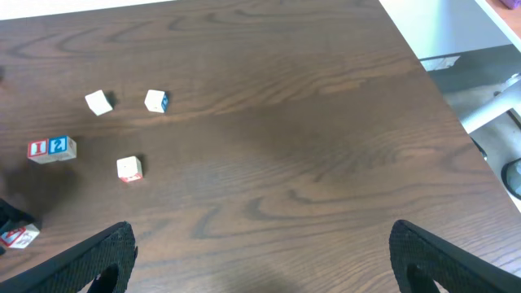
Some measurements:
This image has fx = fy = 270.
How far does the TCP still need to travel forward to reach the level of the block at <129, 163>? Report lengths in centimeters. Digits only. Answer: 31.1
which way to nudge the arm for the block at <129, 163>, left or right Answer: left
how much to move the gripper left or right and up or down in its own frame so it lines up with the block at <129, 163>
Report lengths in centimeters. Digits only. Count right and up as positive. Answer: [-21.6, -13.9]
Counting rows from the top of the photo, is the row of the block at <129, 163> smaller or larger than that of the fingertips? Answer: smaller
